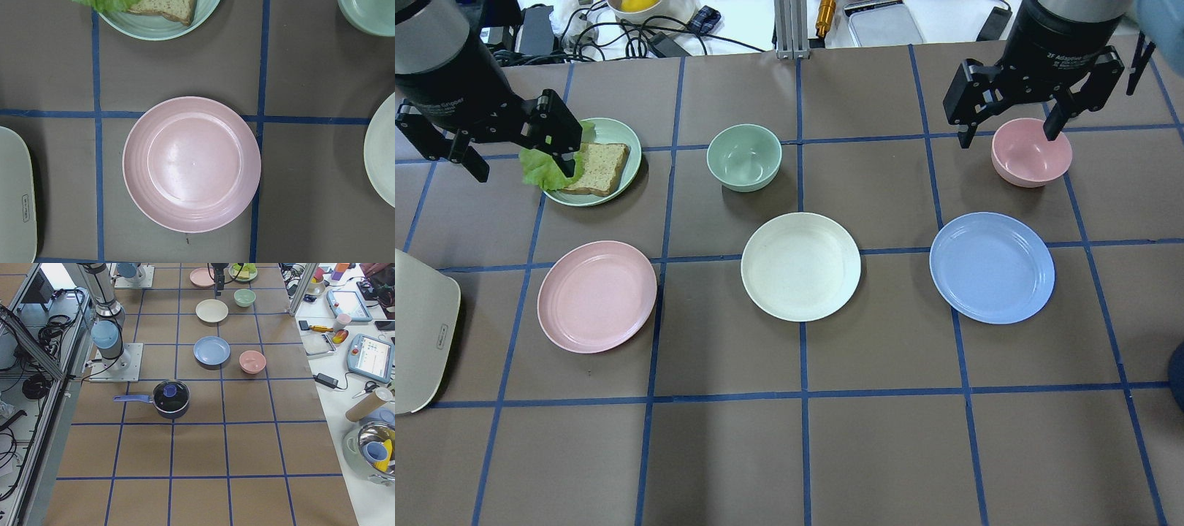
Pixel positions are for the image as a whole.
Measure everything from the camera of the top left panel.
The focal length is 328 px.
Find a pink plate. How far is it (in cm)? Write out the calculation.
Position in the image: (190, 163)
Edge pixels: (122, 164), (260, 164)
Apparent size = 260 − 122 = 138 px
Real size ≈ 20.3 cm
Distance from the camera = focal length × real size ÷ apparent size = 328 × 20.3 ÷ 138 = 48.2 cm
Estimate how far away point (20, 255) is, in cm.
47.4
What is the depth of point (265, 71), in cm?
47.4
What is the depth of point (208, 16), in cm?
46.4
